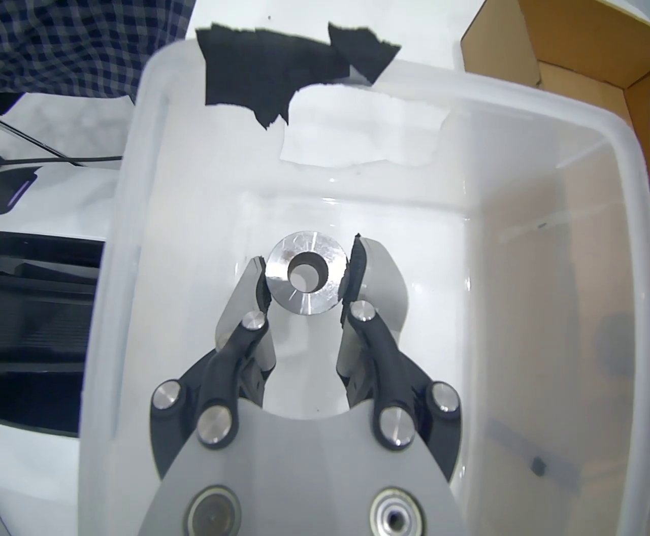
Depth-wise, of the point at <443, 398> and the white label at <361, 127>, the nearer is the point at <443, 398>.
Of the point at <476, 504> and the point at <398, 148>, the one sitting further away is the point at <476, 504>.
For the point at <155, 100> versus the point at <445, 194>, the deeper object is the point at <445, 194>.
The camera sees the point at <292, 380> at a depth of six inches.
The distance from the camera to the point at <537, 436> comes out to four inches.
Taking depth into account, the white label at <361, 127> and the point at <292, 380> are six inches apart.
